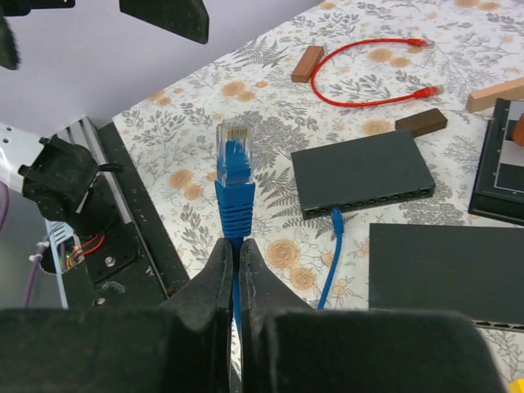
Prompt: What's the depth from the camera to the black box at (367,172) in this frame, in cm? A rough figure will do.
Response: It's 44 centimeters away.

